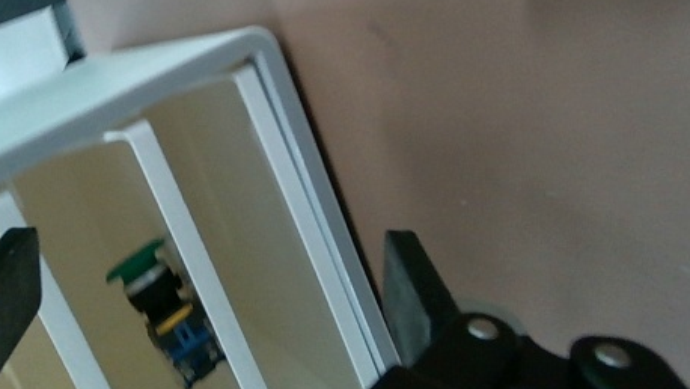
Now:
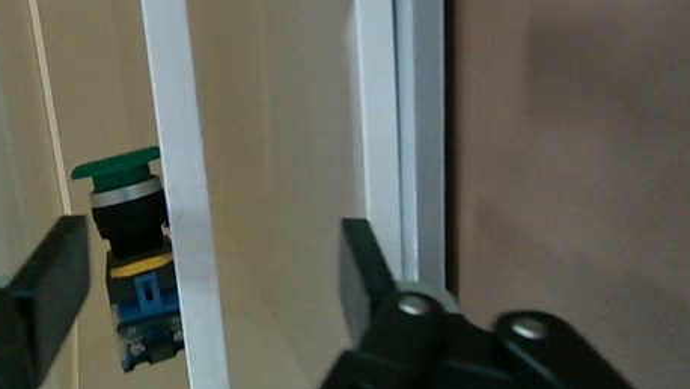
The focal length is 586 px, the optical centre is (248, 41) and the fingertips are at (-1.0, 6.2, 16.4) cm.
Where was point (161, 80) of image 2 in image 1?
[162, 198]
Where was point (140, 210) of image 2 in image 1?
[159, 285]
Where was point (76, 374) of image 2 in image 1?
out of view
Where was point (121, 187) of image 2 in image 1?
[141, 275]
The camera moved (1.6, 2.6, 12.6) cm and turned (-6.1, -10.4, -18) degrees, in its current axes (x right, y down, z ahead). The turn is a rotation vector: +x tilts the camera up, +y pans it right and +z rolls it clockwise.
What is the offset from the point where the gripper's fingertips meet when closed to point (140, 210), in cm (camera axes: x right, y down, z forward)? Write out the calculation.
Same point in image 1: (159, 285)
Lens distortion: small
Corrected for the turn = (159, 285) rotated by (6.1, 10.4, 18) degrees = (208, 191)
Shift in x = 208 - 140 = 68 px
Pixels from centre = 208 - 248 = -40 px
Depth = (focal length * move right - pixels from centre * move ahead) / shift = (586 * 1.6 - (-40) * 12.6) / 68 = (937.6 - (-504)) / 68 = 1441.6 / 68 = 21.2 cm
Right of the camera = (x - centre x) * depth / focal length = (140 - 248) * 21.2 / 586 = -3.9 cm
Down from the camera = (y - centre y) * depth / focal length = (210 - 41) * 21.2 / 586 = 6.1 cm
Offset = (right, down, depth) - fingertips = (-3.9, 6.1, 21.2) - (-1.0, 6.2, 16.4) = (-2.9, -0.1, 4.8) cm
Would the fingertips close on that exact spot? no
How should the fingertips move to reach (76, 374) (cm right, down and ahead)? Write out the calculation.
Same point in image 1: out of view, so can't triangulate
Depth by eye ~ 22.7 cm
Right of the camera ~ -6.8 cm
Down from the camera ~ 13.1 cm
Offset = (right, down, depth) - fingertips = (-6.8, 13.1, 22.7) - (-1.0, 6.2, 16.4) = (-5.8, 6.9, 6.3) cm
Would the fingertips close on that exact spot? no
